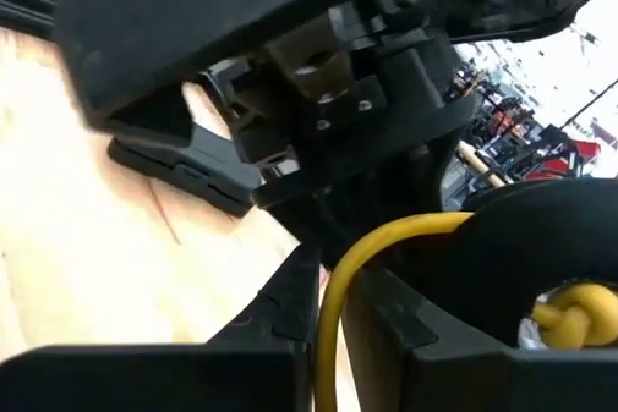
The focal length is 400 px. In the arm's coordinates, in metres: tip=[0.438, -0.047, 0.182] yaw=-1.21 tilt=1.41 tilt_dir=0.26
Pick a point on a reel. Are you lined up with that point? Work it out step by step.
Reel: pixel (559, 253)
Where the gripper would land if it went straight down: (329, 261)
Gap right in the picture ≈ 0.039 m
Gap up in the picture ≈ -0.010 m (as if seen from straight overhead; perspective puts the point's pixel above the landing spot)
Picture right, in the arm's axes = (cos(yaw), sin(yaw)) = (cos(-1.21), sin(-1.21)) = (0.353, -0.936)
Picture up, in the arm's axes = (-sin(yaw), cos(yaw)) = (0.936, 0.353)
Move = gap right · picture right + gap up · picture up = 0.039 · (0.353, -0.936) + (-0.010) · (0.936, 0.353) = (0.004, -0.040) m
New position = tip + move = (0.438, -0.047) + (0.004, -0.040) = (0.442, -0.087) m
Distance to move = √(0.004² + (-0.040)²) = 0.040 m
Lined up (within 0.02 m)? 0.040 ≥ 0.02, so no
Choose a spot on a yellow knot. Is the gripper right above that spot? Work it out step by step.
Yellow knot: pixel (573, 314)
Where the gripper would land if it went straight down: (329, 261)
Gap right in the picture ≈ 0.050 m
Gap up in the picture ≈ -0.018 m
Picture right, in the arm's axes = (cos(yaw), sin(yaw)) = (cos(-1.21), sin(-1.21)) = (0.353, -0.936)
Picture up, in the arm's axes = (-sin(yaw), cos(yaw)) = (0.936, 0.353)
Move = gap right · picture right + gap up · picture up = 0.050 · (0.353, -0.936) + (-0.018) · (0.936, 0.353) = (0.001, -0.053) m
New position = tip + move = (0.438, -0.047) + (0.001, -0.053) = (0.439, -0.100) m
Distance to move = √(0.001² + (-0.053)²) = 0.053 m
Lined up (within 0.02 m)? 0.053 ≥ 0.02, so no
